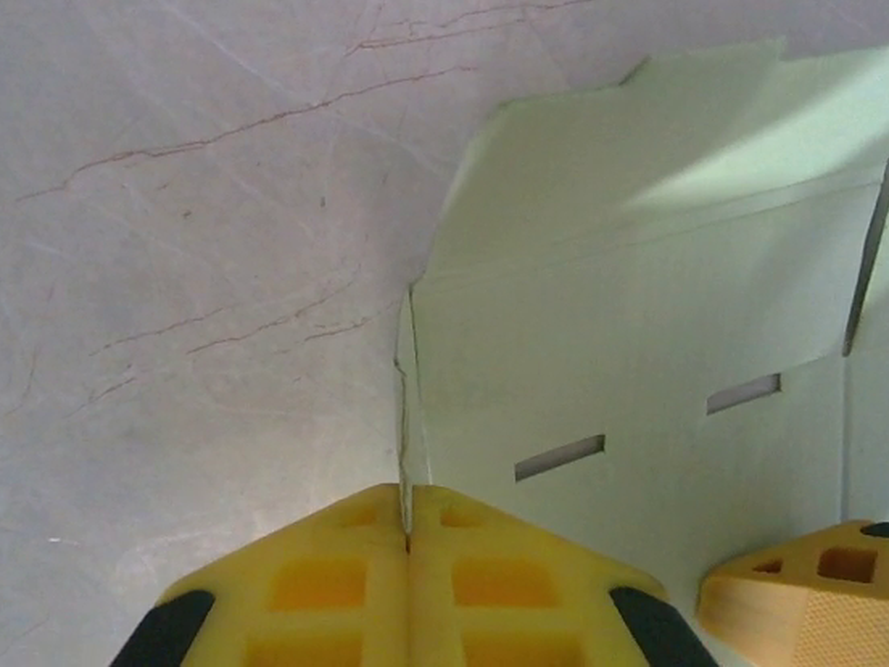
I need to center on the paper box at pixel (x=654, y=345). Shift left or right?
Right, no doubt.
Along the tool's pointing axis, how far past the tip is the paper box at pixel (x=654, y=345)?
Roughly 3.8 cm.
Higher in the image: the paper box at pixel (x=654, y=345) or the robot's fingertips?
The paper box at pixel (x=654, y=345) is higher in the image.
